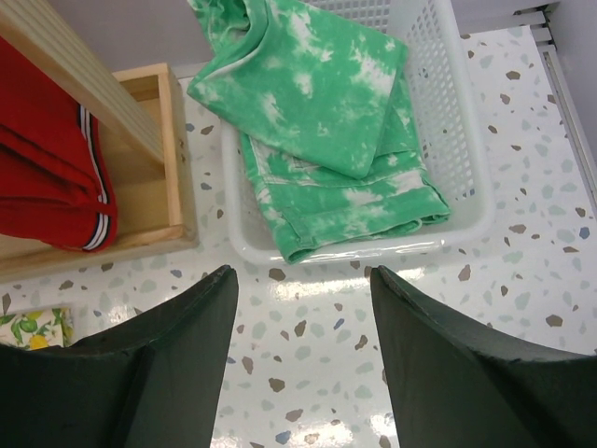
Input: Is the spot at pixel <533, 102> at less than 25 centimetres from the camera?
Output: No
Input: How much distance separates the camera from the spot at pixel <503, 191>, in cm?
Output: 46.4 centimetres
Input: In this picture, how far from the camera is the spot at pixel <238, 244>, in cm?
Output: 35.8 centimetres
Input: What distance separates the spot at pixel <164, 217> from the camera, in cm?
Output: 46.8 centimetres
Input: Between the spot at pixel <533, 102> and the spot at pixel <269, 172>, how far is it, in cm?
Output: 37.6 centimetres
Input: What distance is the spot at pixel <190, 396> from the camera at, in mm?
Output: 91 millimetres
